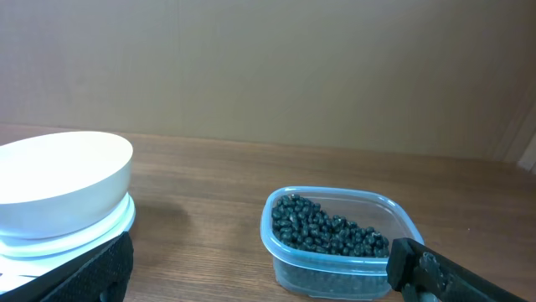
If you want to line up with the white bowl at pixel (65,169), is it a left or a right move? -> left
How far is the white bowl at pixel (65,169) beyond where the jaws currently end, along the gripper axis? (in cm) -> 25.4
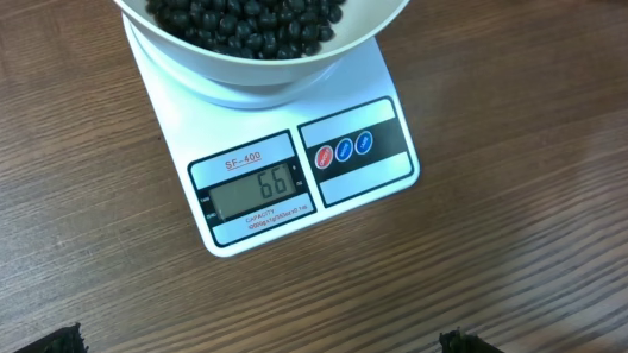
If you want to line up with the white scale at pixel (291,152), is it a left or a right move? -> right
How far is the display at pixel (265,186) beyond where the jaws currently end, along the gripper axis? (in cm) -> 15.4
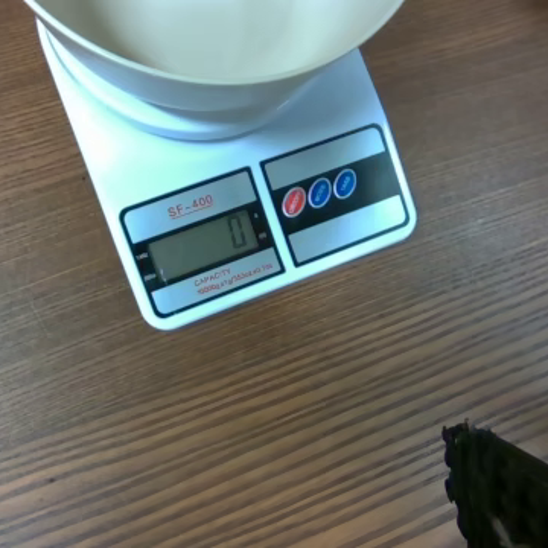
If you want to line up with the white scale at pixel (250,210), is it a left or a right move? -> right
How far is the white scale at pixel (250,210) beyond where the jaws currently end, along the gripper axis? (in cm) -> 16.2
